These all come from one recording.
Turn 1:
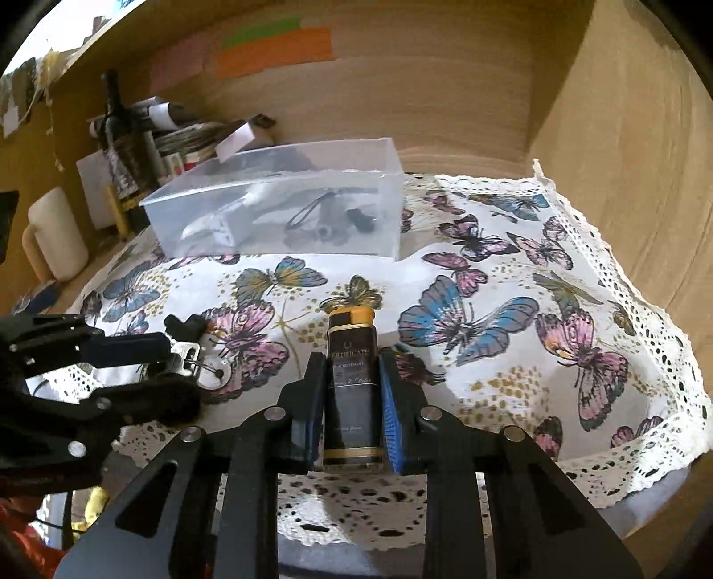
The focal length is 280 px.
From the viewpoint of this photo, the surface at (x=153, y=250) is 276 mm away.
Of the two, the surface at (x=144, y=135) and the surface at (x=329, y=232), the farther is the surface at (x=144, y=135).
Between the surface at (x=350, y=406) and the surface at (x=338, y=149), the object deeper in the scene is the surface at (x=338, y=149).
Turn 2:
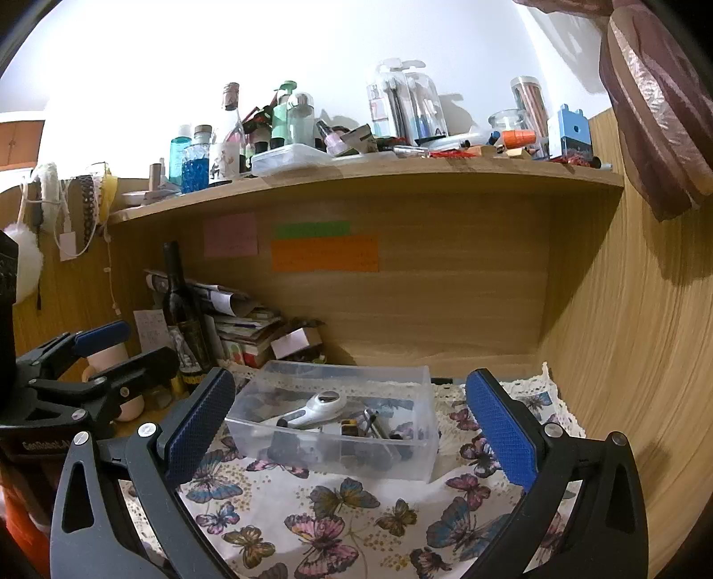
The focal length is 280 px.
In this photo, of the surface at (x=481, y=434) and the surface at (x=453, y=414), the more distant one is the surface at (x=453, y=414).
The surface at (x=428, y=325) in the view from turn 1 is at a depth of 173 mm.
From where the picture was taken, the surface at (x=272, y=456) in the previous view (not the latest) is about 64 mm away.
